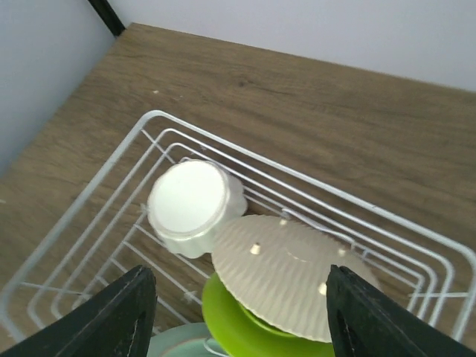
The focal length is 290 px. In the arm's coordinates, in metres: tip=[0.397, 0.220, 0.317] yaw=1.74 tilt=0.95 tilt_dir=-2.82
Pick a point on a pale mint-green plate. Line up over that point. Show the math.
Pale mint-green plate: pixel (182, 341)
Going straight down, the gripper lands at: (280, 313)
Offset right in the picture ~ -0.108 m
Offset up in the picture ~ -0.023 m
Picture right, in the arm's axes = (cos(yaw), sin(yaw)) = (cos(1.74), sin(1.74)) = (-0.168, 0.986)
Picture up, in the arm's axes = (-sin(yaw), cos(yaw)) = (-0.986, -0.168)
Move = offset right * picture right + offset up * picture up = -0.108 * (-0.168, 0.986) + (-0.023) * (-0.986, -0.168) = (0.041, -0.103) m
Goal = tip + move = (0.397, 0.220) + (0.041, -0.103) = (0.438, 0.117) m
Distance to move = sqrt(0.041**2 + (-0.103)**2) = 0.111 m
Lined up to begin with (within 0.02 m)? 0.111 >= 0.02, so no
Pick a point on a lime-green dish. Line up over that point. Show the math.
Lime-green dish: pixel (242, 335)
Going straight down, the gripper lands at: (280, 313)
Offset right in the picture ~ -0.037 m
Offset up in the picture ~ -0.016 m
Picture right, in the arm's axes = (cos(yaw), sin(yaw)) = (cos(1.74), sin(1.74)) = (-0.168, 0.986)
Picture up, in the arm's axes = (-sin(yaw), cos(yaw)) = (-0.986, -0.168)
Move = offset right * picture right + offset up * picture up = -0.037 * (-0.168, 0.986) + (-0.016) * (-0.986, -0.168) = (0.022, -0.034) m
Goal = tip + move = (0.397, 0.220) + (0.022, -0.034) = (0.419, 0.186) m
Distance to move = sqrt(0.022**2 + (-0.034)**2) = 0.040 m
Lined up to begin with (within 0.02 m)? 0.040 >= 0.02, so no
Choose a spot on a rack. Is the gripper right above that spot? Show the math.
Rack: pixel (108, 237)
Going straight down, the gripper lands at: (280, 313)
Offset right in the picture ~ -0.282 m
Offset up in the picture ~ 0.121 m
Picture right, in the arm's axes = (cos(yaw), sin(yaw)) = (cos(1.74), sin(1.74)) = (-0.168, 0.986)
Picture up, in the arm's axes = (-sin(yaw), cos(yaw)) = (-0.986, -0.168)
Move = offset right * picture right + offset up * picture up = -0.282 * (-0.168, 0.986) + 0.121 * (-0.986, -0.168) = (-0.072, -0.298) m
Goal = tip + move = (0.397, 0.220) + (-0.072, -0.298) = (0.325, -0.078) m
Distance to move = sqrt((-0.072)**2 + (-0.298)**2) = 0.307 m
Lined up (within 0.02 m)? 0.307 >= 0.02, so no
